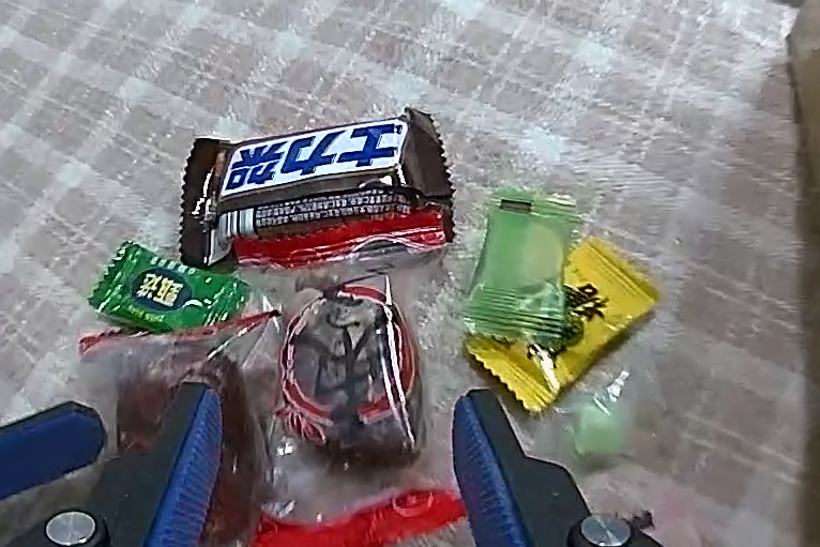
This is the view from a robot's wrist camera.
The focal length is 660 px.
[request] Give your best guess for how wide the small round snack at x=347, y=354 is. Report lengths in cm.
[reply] 3.1
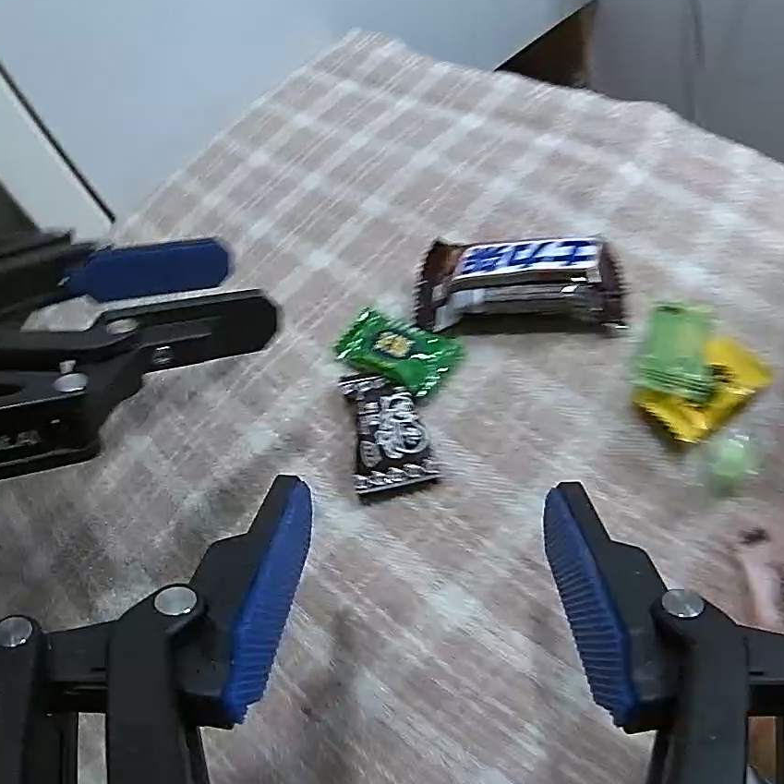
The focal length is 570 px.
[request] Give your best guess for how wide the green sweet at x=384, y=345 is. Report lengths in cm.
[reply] 2.2
